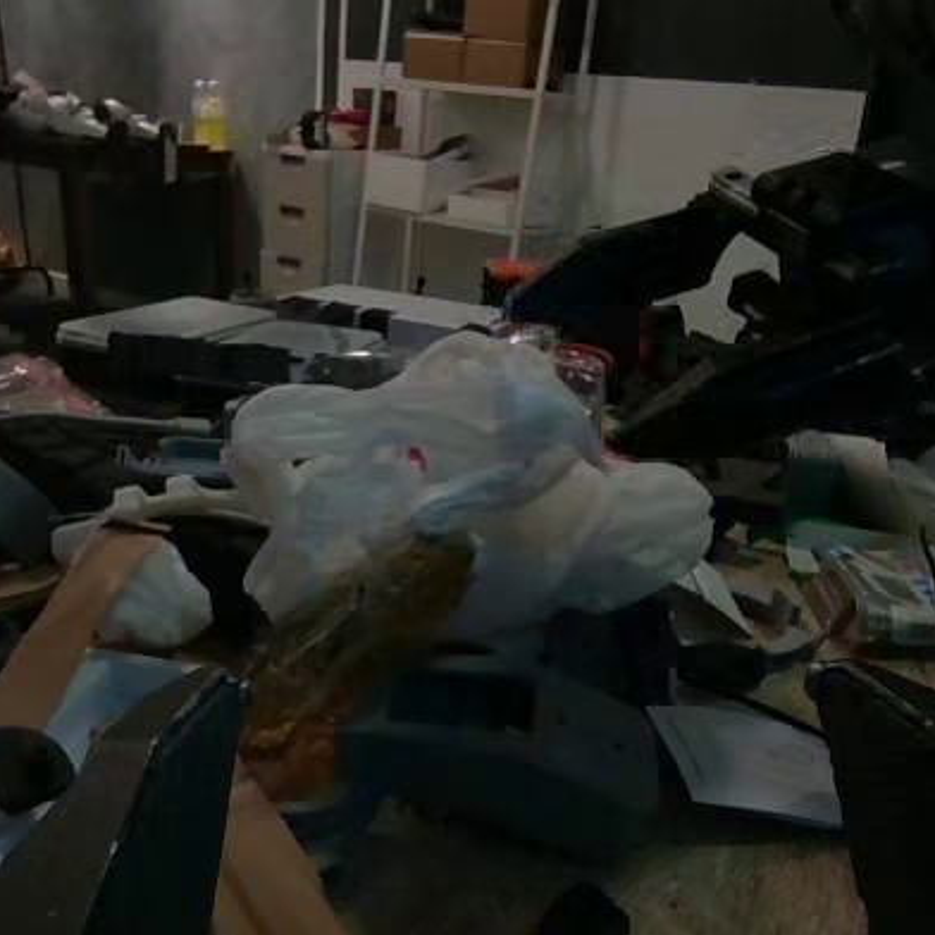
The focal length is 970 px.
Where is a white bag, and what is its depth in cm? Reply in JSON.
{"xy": [473, 442], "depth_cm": 29.9}
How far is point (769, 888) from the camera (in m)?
0.30
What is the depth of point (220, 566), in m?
0.38
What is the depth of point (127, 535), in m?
0.37
